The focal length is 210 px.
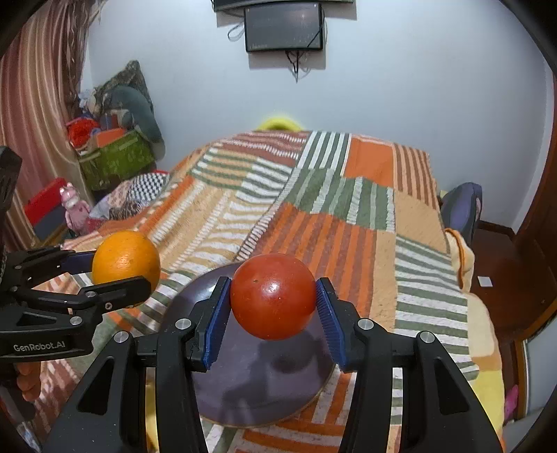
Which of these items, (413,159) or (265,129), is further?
(265,129)

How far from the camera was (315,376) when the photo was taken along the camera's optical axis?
0.532ft

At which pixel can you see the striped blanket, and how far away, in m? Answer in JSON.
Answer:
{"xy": [313, 216], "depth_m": 0.342}

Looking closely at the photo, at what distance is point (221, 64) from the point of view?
94.2 centimetres

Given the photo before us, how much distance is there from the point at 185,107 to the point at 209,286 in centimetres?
135.8

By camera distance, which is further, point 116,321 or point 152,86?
point 152,86

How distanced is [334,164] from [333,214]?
0.146 m

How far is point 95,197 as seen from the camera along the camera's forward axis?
1213 millimetres

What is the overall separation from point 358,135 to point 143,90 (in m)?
1.446

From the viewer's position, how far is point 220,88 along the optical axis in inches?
41.33

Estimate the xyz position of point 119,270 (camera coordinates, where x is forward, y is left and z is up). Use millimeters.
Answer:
(120, 106, -27)

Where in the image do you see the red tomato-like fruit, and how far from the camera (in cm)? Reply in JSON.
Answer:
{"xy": [273, 296], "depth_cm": 9.9}

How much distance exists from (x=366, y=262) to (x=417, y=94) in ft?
3.763

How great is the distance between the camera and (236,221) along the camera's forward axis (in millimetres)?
355

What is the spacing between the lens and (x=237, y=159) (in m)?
0.436

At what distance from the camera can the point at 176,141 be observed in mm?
1345

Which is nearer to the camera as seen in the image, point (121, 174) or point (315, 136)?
point (315, 136)

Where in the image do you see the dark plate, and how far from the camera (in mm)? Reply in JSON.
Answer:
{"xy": [264, 383], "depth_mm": 168}

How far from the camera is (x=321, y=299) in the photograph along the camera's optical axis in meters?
0.102

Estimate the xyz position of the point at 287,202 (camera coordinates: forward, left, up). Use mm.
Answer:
(356, -26, 47)
